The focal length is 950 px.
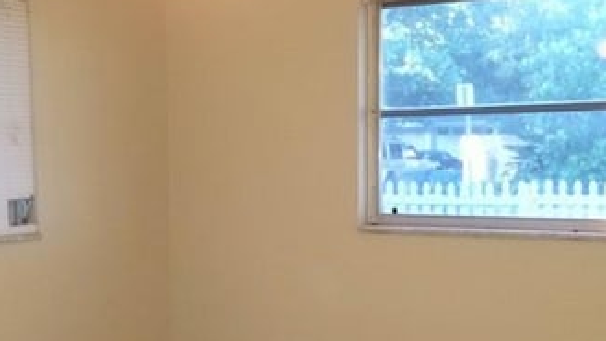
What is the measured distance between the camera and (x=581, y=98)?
334cm

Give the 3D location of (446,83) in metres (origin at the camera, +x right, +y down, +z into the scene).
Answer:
(0.54, -0.32, 3.60)

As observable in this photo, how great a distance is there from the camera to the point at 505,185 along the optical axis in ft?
11.5

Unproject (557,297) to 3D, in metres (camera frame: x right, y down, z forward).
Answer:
(0.89, 0.45, 3.33)

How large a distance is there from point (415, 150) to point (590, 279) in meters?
0.82

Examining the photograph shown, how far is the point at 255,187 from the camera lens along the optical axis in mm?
3942

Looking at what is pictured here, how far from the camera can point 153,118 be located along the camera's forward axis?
13.4 ft

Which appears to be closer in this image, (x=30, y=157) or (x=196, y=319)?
(x=30, y=157)

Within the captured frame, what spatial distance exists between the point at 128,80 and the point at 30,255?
34.2 inches

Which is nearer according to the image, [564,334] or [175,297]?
[564,334]

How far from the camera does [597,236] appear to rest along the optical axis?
10.7 ft

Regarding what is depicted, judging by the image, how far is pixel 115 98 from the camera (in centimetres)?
389

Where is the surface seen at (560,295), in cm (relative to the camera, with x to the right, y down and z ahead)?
(90, 44, 332)

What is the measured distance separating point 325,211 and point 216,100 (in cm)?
69

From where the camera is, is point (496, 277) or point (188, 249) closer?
point (496, 277)

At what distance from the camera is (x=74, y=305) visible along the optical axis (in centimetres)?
370

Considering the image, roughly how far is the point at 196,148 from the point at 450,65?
45.7 inches

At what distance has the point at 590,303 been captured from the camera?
3274 millimetres

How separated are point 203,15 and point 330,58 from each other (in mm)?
649

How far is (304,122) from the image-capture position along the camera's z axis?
381cm

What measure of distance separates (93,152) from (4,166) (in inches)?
18.2
